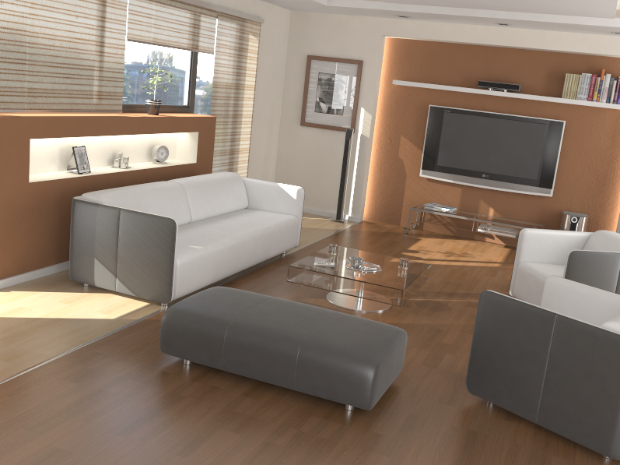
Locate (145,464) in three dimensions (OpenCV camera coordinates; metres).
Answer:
(-0.70, 0.99, 2.97)

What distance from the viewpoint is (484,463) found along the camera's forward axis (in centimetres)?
325

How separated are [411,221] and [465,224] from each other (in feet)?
2.33

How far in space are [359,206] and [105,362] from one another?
5.22 meters

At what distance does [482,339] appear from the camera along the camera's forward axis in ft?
12.5

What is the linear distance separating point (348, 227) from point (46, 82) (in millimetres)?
4184

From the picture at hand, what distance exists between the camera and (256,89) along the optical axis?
8.18 metres

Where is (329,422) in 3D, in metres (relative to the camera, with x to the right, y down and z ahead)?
(0.10, 0.96, 3.49)

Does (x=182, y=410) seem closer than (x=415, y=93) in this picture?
Yes

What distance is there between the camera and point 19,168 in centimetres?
492

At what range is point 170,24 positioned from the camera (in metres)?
6.37

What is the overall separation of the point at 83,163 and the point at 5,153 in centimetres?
92

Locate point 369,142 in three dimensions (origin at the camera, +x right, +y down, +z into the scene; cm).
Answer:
(75, -112, 859)

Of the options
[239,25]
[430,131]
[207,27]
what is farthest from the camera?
[430,131]

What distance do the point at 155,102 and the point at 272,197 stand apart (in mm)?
1420

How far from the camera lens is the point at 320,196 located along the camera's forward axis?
350 inches

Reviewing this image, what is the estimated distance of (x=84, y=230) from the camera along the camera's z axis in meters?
4.99

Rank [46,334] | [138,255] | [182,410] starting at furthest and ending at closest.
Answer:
1. [138,255]
2. [46,334]
3. [182,410]

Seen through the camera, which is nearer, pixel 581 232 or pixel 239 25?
pixel 581 232

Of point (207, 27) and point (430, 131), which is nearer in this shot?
point (207, 27)

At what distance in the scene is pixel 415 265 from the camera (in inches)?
220

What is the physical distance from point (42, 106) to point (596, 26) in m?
5.14

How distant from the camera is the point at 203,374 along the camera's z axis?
390cm
